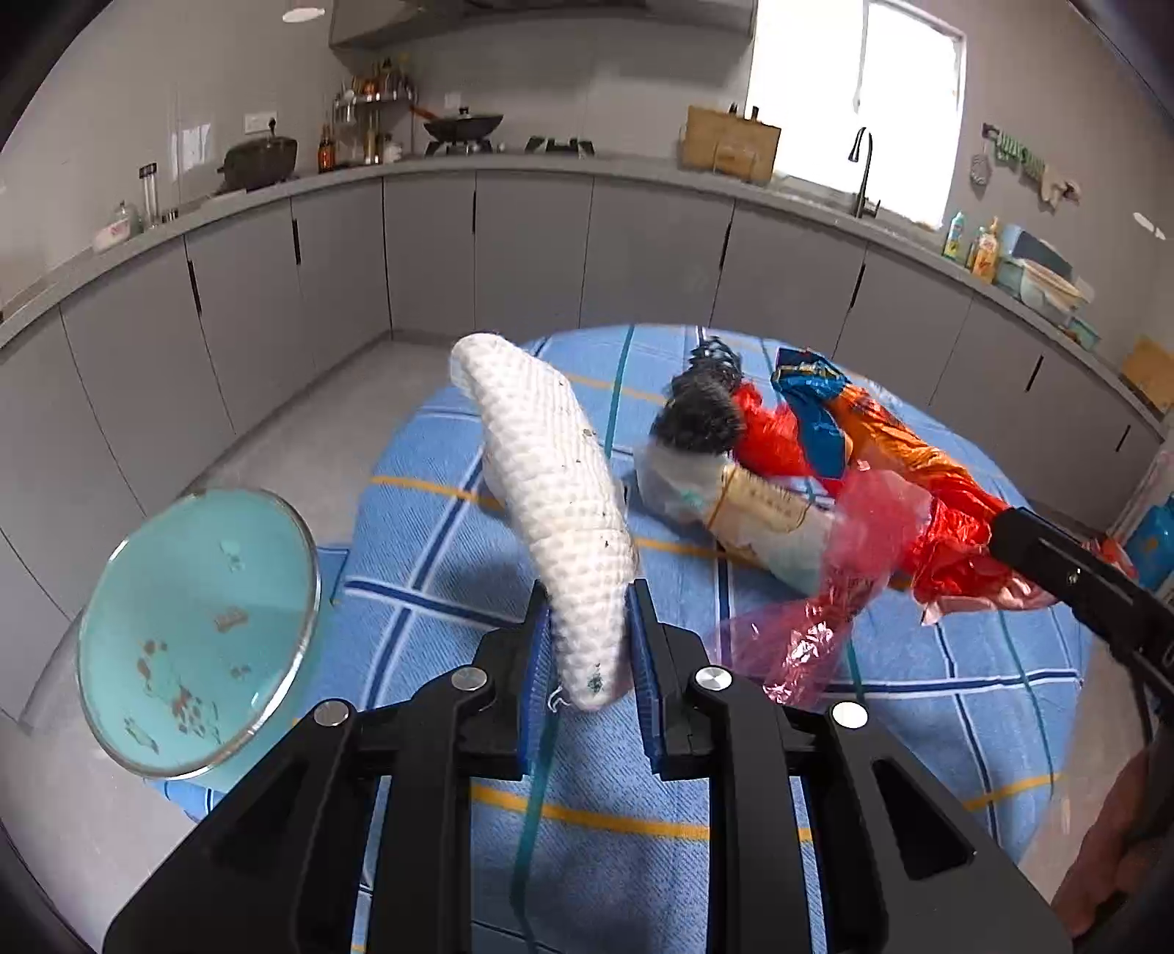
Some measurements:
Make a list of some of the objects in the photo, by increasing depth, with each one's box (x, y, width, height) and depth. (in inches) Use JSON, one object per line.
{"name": "orange plastic wrapper", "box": [825, 383, 182, 162], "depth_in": 5.9}
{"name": "clear plastic packet", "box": [635, 441, 199, 154], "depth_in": 8.8}
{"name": "black mesh scrubber", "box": [651, 372, 94, 82], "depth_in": 8.8}
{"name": "black cooking pot", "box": [424, 107, 79, 36], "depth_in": 49.3}
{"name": "wooden cutting board", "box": [682, 106, 99, 77], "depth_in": 50.5}

